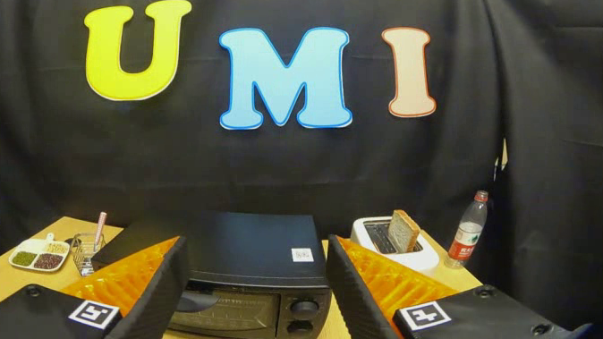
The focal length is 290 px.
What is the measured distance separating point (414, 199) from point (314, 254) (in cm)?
55.4

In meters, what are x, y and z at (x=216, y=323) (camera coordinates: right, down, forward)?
(-0.110, 0.263, 0.345)

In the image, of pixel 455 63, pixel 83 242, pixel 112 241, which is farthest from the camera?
pixel 455 63

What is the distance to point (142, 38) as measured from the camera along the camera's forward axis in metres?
0.590

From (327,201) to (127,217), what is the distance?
1.840 feet

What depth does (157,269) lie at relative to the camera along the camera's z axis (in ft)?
0.347

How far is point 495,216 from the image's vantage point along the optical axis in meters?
0.880

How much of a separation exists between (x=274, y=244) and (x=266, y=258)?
0.141 feet

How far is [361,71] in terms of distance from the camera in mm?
724

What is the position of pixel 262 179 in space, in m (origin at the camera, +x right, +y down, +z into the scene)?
(-0.099, 0.030, 0.740)

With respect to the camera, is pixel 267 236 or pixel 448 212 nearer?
pixel 267 236

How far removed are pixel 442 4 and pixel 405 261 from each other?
88.5 cm

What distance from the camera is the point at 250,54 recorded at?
658mm

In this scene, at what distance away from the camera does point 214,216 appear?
51.7cm

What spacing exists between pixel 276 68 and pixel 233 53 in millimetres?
121

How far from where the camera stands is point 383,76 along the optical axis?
0.739 m

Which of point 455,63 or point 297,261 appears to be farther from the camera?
point 455,63

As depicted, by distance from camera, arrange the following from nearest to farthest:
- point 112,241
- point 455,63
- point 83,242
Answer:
point 112,241 → point 83,242 → point 455,63

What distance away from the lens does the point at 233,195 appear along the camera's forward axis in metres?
0.735

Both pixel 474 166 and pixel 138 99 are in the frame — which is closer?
pixel 138 99

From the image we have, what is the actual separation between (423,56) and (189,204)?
82.4 cm

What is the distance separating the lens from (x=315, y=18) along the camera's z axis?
66.6cm

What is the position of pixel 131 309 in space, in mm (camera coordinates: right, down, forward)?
(-53, 58, 73)
